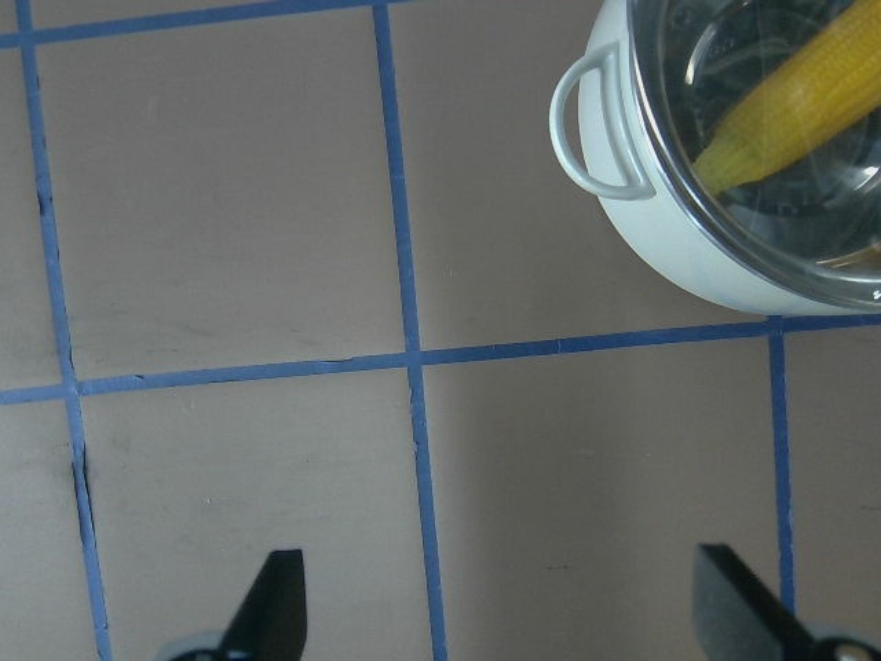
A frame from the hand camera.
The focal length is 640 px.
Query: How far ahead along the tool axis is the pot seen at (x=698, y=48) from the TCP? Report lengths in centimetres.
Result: Still 22.8 centimeters.
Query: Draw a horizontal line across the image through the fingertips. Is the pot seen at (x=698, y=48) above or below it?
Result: In the image, the pot seen at (x=698, y=48) is above the fingertips.
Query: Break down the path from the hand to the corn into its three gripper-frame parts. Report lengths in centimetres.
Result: 18.3 centimeters right, 16.5 centimeters up and 18.3 centimeters forward from the fingertips.
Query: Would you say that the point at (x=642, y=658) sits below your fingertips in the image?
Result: Yes.
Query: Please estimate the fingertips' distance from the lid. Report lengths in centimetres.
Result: 30.9 centimeters away.
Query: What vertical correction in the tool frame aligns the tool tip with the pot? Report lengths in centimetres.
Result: Target offset 19.9 centimeters up.
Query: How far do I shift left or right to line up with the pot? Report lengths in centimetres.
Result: 13.5 centimeters right or so.
